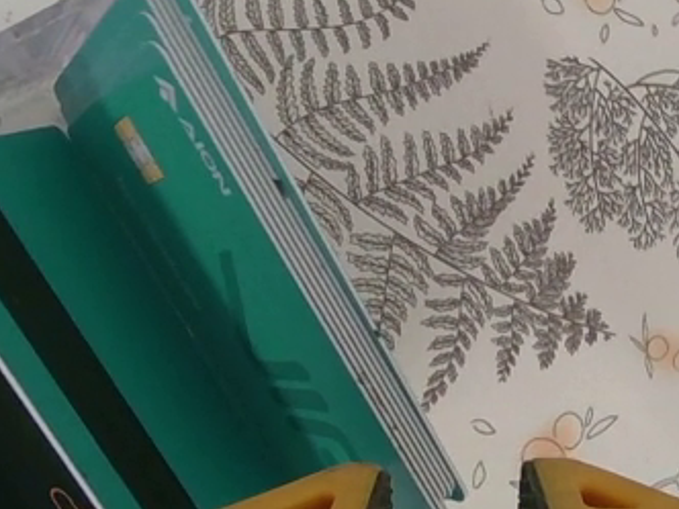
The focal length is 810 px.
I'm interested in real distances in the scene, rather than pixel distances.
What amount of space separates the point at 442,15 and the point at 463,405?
9.8 cm

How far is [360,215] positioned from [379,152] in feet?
0.052

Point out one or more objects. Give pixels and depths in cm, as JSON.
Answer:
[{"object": "credit cards", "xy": [191, 309], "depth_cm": 14.1}]

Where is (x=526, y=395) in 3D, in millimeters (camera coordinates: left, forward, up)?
(-49, 207, -37)

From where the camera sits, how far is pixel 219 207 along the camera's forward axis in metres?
0.116

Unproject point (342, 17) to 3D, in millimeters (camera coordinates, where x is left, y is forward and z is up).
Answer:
(-1, 189, 56)

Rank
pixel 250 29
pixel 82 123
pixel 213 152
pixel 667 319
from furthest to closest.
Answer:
pixel 667 319 > pixel 250 29 > pixel 82 123 > pixel 213 152

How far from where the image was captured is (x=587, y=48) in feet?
0.659

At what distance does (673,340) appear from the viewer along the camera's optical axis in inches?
8.39

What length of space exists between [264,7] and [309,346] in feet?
0.319

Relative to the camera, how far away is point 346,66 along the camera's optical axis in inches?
7.50

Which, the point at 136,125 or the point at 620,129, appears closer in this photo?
the point at 136,125

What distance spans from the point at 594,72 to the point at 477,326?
0.073 meters

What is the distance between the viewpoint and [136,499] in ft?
0.406

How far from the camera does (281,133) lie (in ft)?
0.621

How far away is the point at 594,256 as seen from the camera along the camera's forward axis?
20.6cm

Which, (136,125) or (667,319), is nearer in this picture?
(136,125)

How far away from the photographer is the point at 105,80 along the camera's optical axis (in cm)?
12.2
